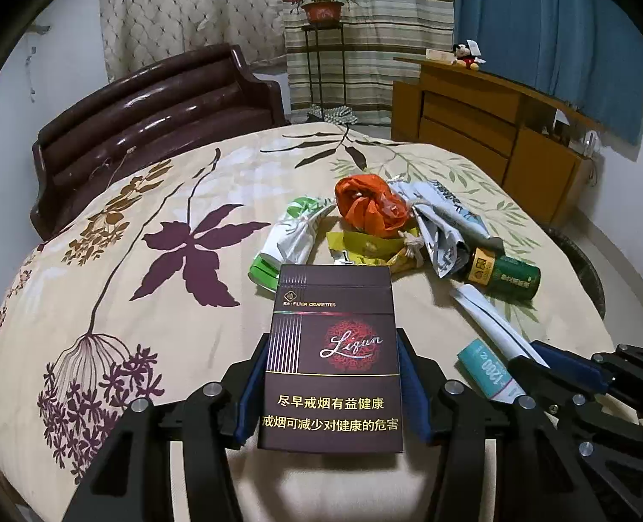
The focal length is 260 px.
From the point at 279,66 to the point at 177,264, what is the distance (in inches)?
95.42

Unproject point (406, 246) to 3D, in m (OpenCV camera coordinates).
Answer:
(0.054, -0.009, 0.159)

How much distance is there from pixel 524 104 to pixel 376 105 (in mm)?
1401

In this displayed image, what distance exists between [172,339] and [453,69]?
1531 millimetres

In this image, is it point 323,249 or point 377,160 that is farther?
point 377,160

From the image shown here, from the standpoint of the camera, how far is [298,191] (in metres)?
0.245

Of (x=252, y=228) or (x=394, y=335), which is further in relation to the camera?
(x=252, y=228)

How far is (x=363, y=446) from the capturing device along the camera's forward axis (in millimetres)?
74

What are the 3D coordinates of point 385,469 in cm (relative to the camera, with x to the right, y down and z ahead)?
(2.8, 9.4, 8.7)

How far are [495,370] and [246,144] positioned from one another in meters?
0.455

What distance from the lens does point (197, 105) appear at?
5.157 ft

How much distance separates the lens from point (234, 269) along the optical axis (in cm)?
18.0

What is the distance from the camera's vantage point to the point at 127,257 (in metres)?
0.204

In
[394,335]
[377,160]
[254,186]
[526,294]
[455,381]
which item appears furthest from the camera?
[377,160]

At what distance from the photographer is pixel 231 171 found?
1.011 feet

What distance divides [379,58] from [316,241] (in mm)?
2191

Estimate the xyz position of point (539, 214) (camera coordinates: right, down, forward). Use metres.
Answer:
(1.042, -0.244, 0.914)

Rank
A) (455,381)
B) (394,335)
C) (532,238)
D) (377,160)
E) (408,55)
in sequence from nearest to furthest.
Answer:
(455,381), (394,335), (532,238), (377,160), (408,55)

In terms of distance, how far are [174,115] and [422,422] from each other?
215.2 cm

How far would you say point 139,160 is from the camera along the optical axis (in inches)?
48.72

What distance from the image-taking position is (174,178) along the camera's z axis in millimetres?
342

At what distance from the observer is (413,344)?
0.131 m

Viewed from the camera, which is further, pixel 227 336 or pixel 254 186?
pixel 254 186
